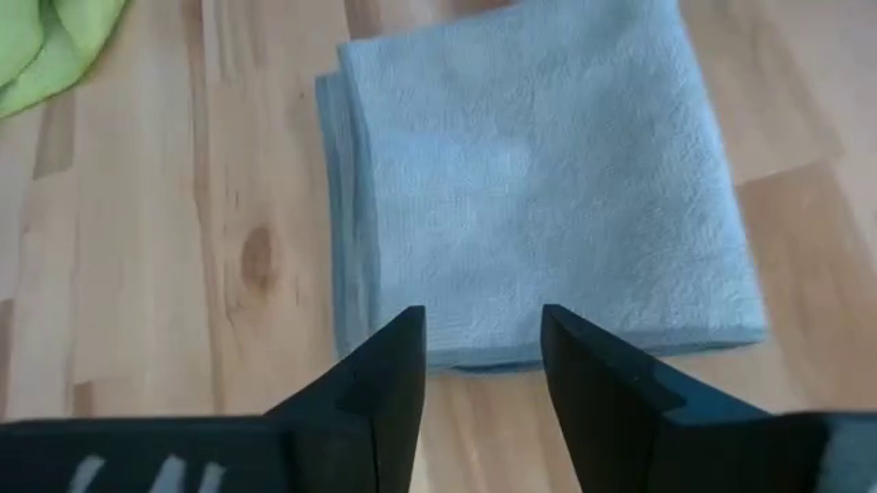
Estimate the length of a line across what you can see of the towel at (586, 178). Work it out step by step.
Actual size ≈ 16.2 cm
Endpoints: (329, 204), (728, 164)
Apparent size = √((728 - 329)² + (204 - 164)²) = 401 px
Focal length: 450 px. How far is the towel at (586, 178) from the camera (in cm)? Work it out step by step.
Depth = focal length · actual size / apparent size = 450 · 16.2 / 401 = 18.2 cm
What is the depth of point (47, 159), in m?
0.27
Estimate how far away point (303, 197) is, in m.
0.21
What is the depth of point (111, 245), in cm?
23.6
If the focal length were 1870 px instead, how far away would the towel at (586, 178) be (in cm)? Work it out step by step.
Depth = focal length · actual size / apparent size = 1870 · 16.2 / 401 = 75.5 cm
